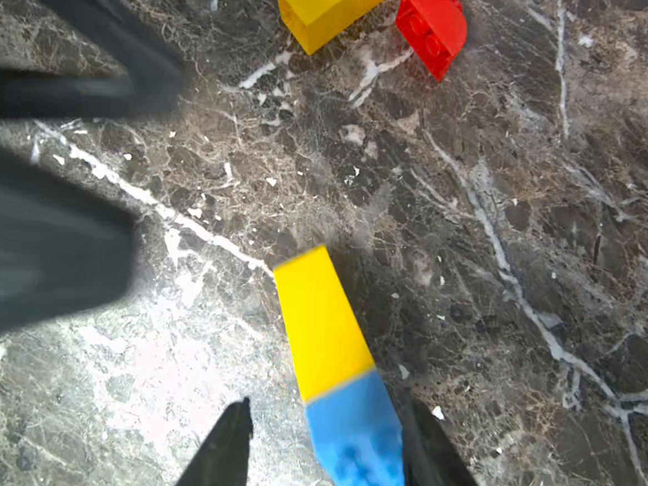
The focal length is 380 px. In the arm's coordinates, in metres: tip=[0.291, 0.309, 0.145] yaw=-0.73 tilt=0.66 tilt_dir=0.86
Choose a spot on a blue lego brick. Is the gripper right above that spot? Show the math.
Blue lego brick: pixel (356, 429)
Going straight down, the gripper lands at: (323, 372)
Offset right in the picture ≈ 0.012 m
Offset up in the picture ≈ -0.015 m
Picture right, in the arm's axes = (cos(yaw), sin(yaw)) = (cos(-0.73), sin(-0.73)) = (0.745, -0.667)
Picture up, in the arm's axes = (-sin(yaw), cos(yaw)) = (0.667, 0.745)
Move = offset right × picture right + offset up × picture up = 0.012 × (0.745, -0.667) + (-0.015) × (0.667, 0.745) = (-0.001, -0.019) m
Goal = tip + move = (0.291, 0.309) + (-0.001, -0.019) = (0.290, 0.290) m
Length of the move = √((-0.001)² + (-0.019)²) = 0.019 m
Lined up (within 0.02 m)? 0.019 < 0.02, so yes
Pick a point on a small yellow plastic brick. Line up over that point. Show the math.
Small yellow plastic brick: pixel (330, 351)
Going straight down, the gripper lands at: (323, 372)
Offset right in the picture ≈ 0.004 m
Offset up in the picture ≈ 0.006 m
Picture right, in the arm's axes = (cos(yaw), sin(yaw)) = (cos(-0.73), sin(-0.73)) = (0.745, -0.667)
Picture up, in the arm's axes = (-sin(yaw), cos(yaw)) = (0.667, 0.745)
Move = offset right × picture right + offset up × picture up = 0.004 × (0.745, -0.667) + 0.006 × (0.667, 0.745) = (0.007, 0.002) m
Goal = tip + move = (0.291, 0.309) + (0.007, 0.002) = (0.298, 0.311) m
Length of the move = √(0.007² + 0.002²) = 0.007 m
Already lined up (within 0.02 m)? 0.007 < 0.02, so yes
